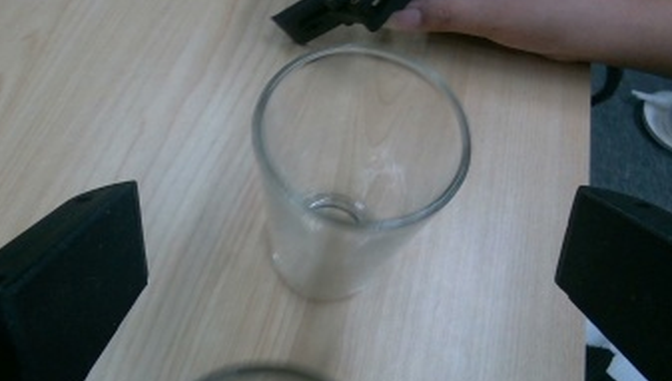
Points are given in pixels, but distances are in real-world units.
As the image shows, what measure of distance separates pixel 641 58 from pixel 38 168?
34.9 centimetres

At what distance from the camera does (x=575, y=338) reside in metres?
0.219

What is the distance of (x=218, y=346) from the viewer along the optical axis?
0.198 metres

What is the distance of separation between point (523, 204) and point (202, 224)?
0.176 metres

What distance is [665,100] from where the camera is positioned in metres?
1.104

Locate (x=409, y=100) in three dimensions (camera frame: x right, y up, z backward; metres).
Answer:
(0.025, 0.031, -0.152)

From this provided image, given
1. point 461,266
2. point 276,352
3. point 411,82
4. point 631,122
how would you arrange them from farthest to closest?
1. point 631,122
2. point 461,266
3. point 276,352
4. point 411,82

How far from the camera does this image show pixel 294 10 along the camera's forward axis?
250 millimetres

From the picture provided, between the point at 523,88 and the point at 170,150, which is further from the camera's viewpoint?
the point at 523,88

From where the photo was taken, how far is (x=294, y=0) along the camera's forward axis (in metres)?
0.294

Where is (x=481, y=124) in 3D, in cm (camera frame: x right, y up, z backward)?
(8.8, 4.0, -26.6)

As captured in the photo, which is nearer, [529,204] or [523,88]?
[529,204]

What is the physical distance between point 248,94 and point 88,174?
100 mm

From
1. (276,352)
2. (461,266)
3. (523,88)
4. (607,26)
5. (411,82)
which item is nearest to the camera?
(411,82)

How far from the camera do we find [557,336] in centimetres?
21.8

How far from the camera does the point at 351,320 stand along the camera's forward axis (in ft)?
0.689

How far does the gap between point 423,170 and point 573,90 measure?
0.179 meters

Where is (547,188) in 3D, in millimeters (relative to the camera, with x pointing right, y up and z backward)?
(120, 1, -253)

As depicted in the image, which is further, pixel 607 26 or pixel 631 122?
pixel 631 122

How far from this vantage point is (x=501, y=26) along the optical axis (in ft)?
0.827

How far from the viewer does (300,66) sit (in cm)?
13.9

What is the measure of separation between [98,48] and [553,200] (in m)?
0.286

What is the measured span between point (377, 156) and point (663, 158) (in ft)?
3.773
